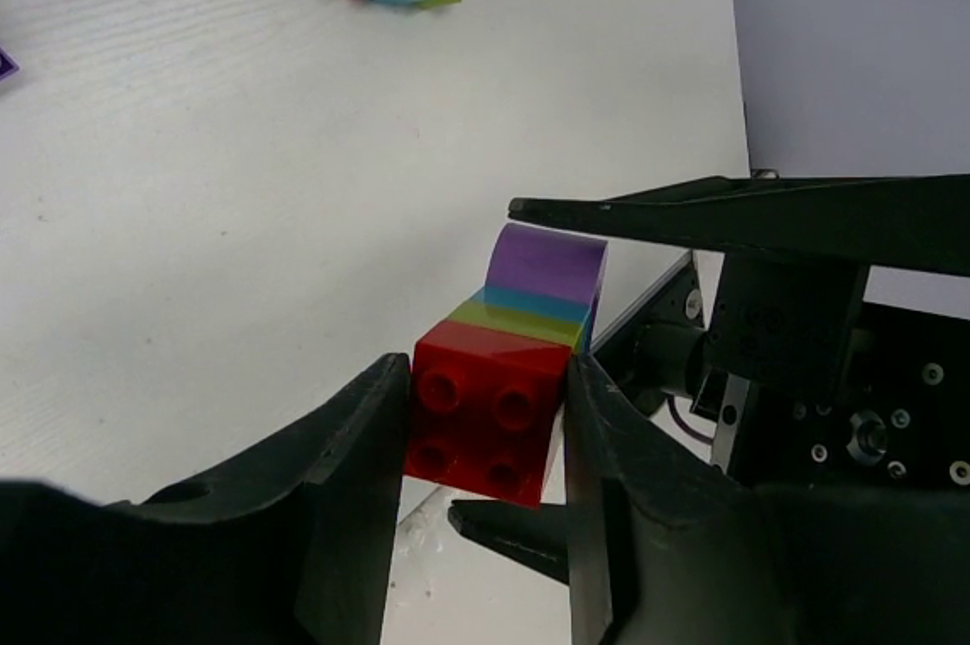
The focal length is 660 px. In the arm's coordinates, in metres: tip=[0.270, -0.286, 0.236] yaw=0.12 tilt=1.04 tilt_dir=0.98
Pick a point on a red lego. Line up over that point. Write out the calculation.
Red lego: pixel (485, 384)
Where the gripper would land: (139, 277)
Offset right in the image ≈ -0.010 m, ignoring height (the point only appears right of the landing spot because of the viewpoint)
Offset up in the image ≈ 0.001 m
Image right, in the arm's axes = (cos(yaw), sin(yaw)) = (cos(0.12), sin(0.12)) = (0.993, 0.120)
Image up, in the arm's axes = (-sin(yaw), cos(yaw)) = (-0.120, 0.993)
Move = offset right × image right + offset up × image up = -0.010 × (0.993, 0.120) + 0.001 × (-0.120, 0.993) = (-0.010, 0.000) m
Goal = tip + move = (0.270, -0.286) + (-0.010, 0.000) = (0.260, -0.286) m
Distance to move = √((-0.010)² + 0.000²) = 0.010 m
Already lined up (within 0.02 m)? 0.010 < 0.02, so yes
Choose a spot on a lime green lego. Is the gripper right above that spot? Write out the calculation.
Lime green lego: pixel (474, 313)
Where the gripper would land: (139, 277)
Offset right in the image ≈ 0.012 m
Offset up in the image ≈ 0.009 m, ignoring height (the point only appears below the landing spot because of the viewpoint)
Image right, in the arm's axes = (cos(yaw), sin(yaw)) = (cos(0.12), sin(0.12)) = (0.993, 0.120)
Image up, in the arm's axes = (-sin(yaw), cos(yaw)) = (-0.120, 0.993)
Move = offset right × image right + offset up × image up = 0.012 × (0.993, 0.120) + 0.009 × (-0.120, 0.993) = (0.011, 0.010) m
Goal = tip + move = (0.270, -0.286) + (0.011, 0.010) = (0.281, -0.276) m
Distance to move = √(0.011² + 0.010²) = 0.015 m
Lined up (within 0.02 m)? 0.015 < 0.02, so yes
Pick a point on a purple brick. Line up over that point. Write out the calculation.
Purple brick: pixel (534, 259)
Where the gripper would land: (139, 277)
Offset right in the image ≈ 0.044 m
Offset up in the image ≈ 0.019 m
Image right, in the arm's axes = (cos(yaw), sin(yaw)) = (cos(0.12), sin(0.12)) = (0.993, 0.120)
Image up, in the arm's axes = (-sin(yaw), cos(yaw)) = (-0.120, 0.993)
Move = offset right × image right + offset up × image up = 0.044 × (0.993, 0.120) + 0.019 × (-0.120, 0.993) = (0.041, 0.024) m
Goal = tip + move = (0.270, -0.286) + (0.041, 0.024) = (0.311, -0.262) m
Distance to move = √(0.041² + 0.024²) = 0.048 m
Already lined up (within 0.02 m)? 0.048 ≥ 0.02, so no
